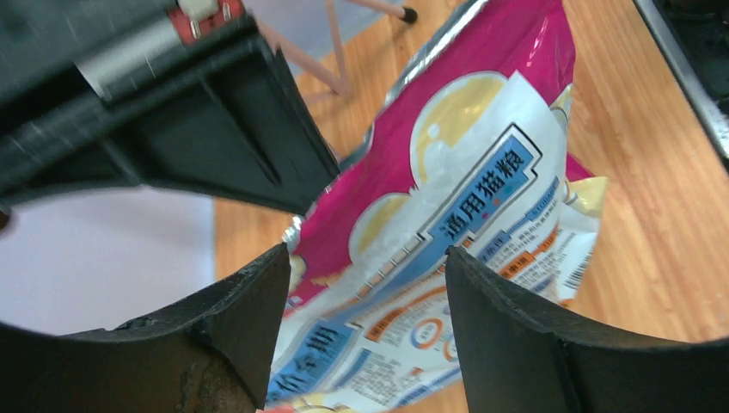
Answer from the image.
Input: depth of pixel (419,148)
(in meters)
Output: 0.149 m
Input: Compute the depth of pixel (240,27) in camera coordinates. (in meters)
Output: 0.107 m
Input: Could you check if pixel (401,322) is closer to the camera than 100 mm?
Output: No
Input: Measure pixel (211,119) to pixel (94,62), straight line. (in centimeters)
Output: 3.3 cm
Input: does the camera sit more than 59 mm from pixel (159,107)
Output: Yes
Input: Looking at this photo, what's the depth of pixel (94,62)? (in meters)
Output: 0.100 m
